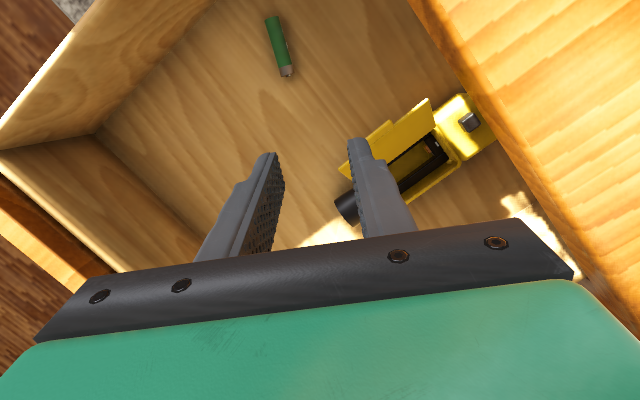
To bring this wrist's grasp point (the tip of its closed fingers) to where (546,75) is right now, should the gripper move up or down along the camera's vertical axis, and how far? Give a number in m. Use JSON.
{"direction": "up", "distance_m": 0.030}

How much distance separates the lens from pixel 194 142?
32.6cm

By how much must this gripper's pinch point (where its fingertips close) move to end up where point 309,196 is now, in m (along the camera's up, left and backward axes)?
(-0.017, 0.009, -0.157)

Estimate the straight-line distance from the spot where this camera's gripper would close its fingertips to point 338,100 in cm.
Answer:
14.6

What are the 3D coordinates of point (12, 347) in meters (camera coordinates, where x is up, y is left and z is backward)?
(-0.385, 0.802, -0.813)

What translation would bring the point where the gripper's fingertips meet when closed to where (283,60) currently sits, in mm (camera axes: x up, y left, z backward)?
(106, 30, -100)

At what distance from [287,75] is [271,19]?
0.047 metres

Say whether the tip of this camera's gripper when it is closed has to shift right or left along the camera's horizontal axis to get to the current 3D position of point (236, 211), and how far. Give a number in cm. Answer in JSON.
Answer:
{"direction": "left", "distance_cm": 3.0}

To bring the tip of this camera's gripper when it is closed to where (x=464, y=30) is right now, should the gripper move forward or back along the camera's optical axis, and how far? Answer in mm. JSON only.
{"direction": "back", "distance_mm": 60}

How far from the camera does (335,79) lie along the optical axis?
0.301m

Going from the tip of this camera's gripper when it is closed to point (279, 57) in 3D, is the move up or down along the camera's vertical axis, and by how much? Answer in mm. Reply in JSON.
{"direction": "up", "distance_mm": 109}

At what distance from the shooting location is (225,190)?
343mm

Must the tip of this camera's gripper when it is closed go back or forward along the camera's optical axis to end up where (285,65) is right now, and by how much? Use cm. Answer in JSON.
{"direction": "forward", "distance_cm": 10.2}

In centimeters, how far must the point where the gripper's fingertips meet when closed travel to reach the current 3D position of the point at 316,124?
14.2

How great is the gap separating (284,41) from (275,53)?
13 millimetres

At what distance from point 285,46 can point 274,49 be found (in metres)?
0.010

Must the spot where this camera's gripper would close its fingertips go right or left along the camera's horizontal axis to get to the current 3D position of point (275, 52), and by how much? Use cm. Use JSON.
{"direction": "left", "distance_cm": 3.8}

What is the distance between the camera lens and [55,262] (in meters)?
0.230

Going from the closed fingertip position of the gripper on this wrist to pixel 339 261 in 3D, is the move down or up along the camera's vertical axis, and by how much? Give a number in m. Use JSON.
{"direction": "down", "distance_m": 0.035}

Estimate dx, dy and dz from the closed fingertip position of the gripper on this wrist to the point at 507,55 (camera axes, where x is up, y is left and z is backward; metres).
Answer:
(0.038, -0.079, 0.058)
